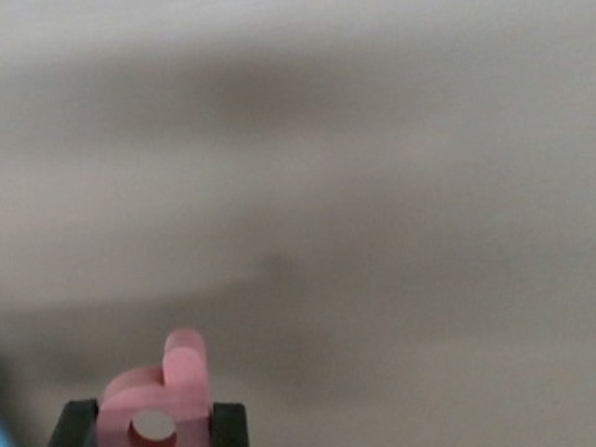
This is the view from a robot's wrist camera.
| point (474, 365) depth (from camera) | 246mm |
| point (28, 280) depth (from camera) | 222mm |
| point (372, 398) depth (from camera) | 246mm |
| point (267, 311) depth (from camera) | 233mm |
